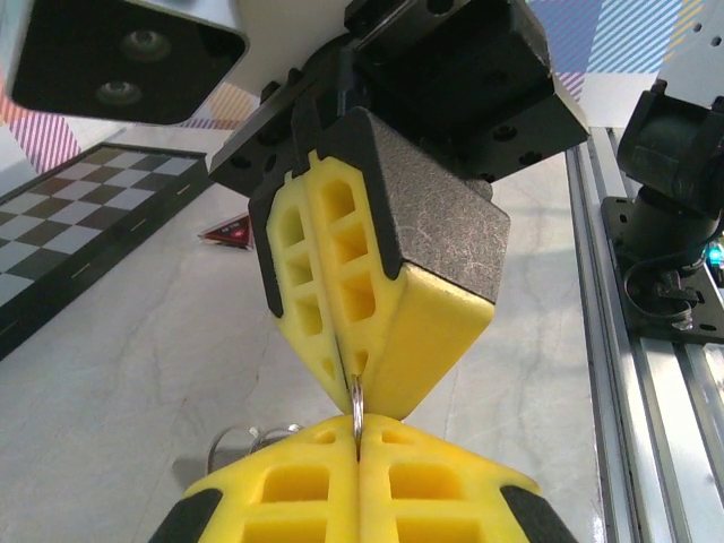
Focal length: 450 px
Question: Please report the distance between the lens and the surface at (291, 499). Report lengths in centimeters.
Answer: The camera is 7.4 centimeters from the surface at (291, 499).

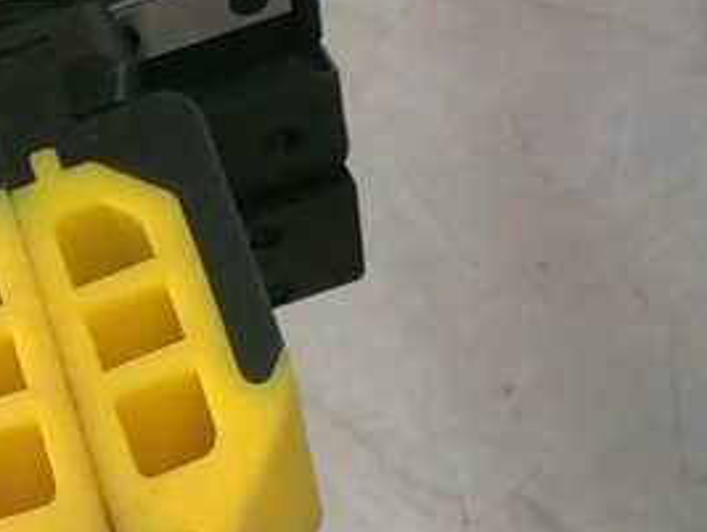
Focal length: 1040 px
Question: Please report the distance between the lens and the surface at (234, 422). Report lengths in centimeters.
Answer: The camera is 11.3 centimeters from the surface at (234, 422).

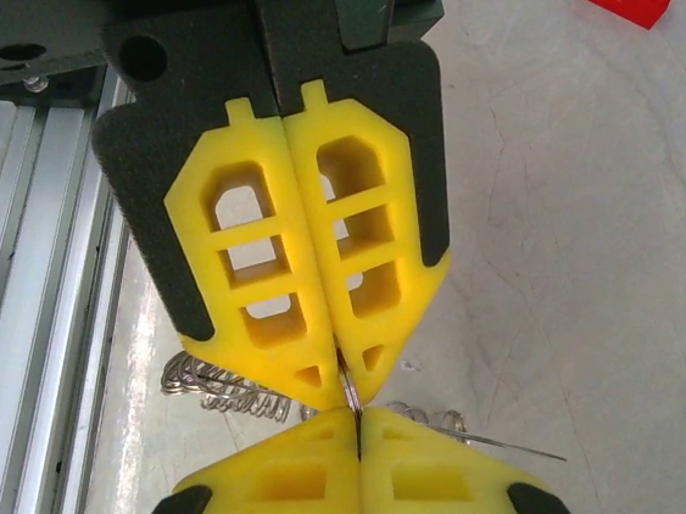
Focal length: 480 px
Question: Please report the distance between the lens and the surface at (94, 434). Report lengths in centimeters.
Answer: The camera is 24.9 centimeters from the surface at (94, 434).

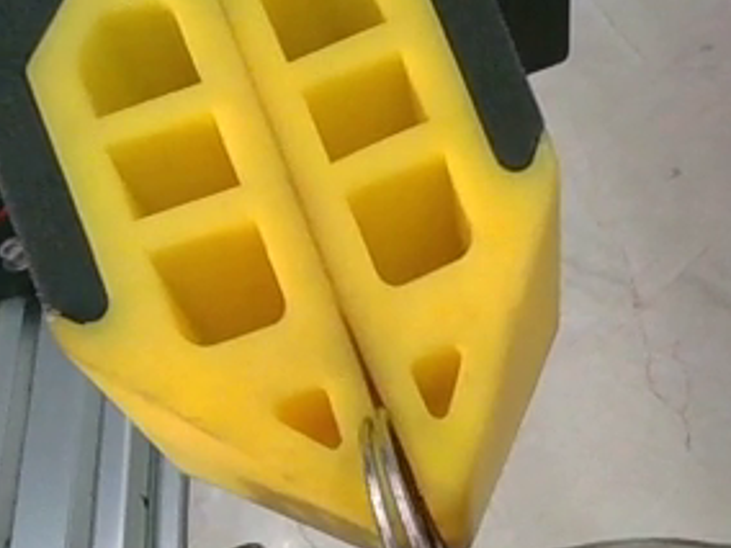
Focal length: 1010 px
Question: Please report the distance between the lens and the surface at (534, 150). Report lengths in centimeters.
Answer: The camera is 9.6 centimeters from the surface at (534, 150).

